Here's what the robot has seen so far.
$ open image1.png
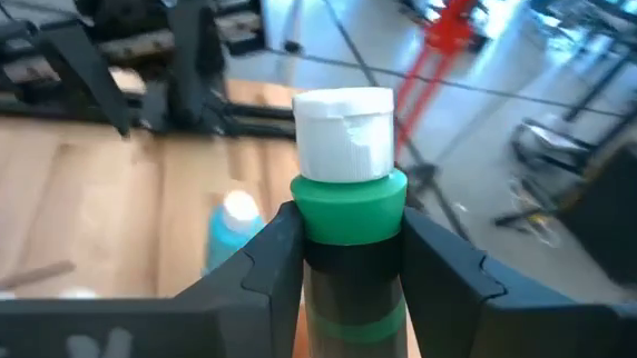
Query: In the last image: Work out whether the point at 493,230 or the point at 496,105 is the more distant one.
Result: the point at 496,105
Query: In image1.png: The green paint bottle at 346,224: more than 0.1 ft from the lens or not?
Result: yep
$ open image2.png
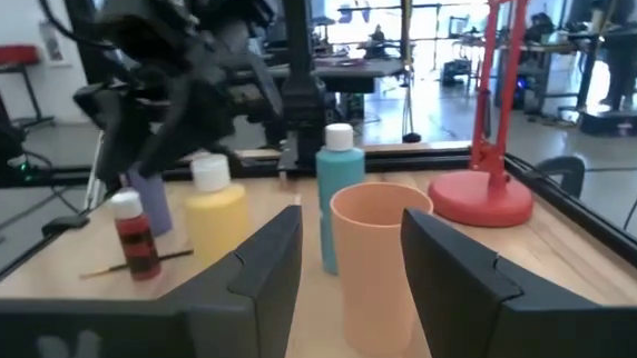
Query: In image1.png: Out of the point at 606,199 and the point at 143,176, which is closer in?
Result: the point at 143,176
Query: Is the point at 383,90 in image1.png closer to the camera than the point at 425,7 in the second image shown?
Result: yep
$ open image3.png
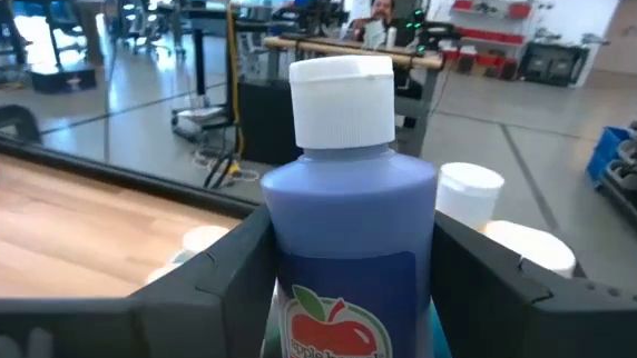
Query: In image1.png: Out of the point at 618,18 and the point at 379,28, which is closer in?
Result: the point at 618,18
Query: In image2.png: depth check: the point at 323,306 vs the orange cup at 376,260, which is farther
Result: the point at 323,306
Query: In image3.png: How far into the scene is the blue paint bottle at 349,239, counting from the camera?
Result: 0.3 ft
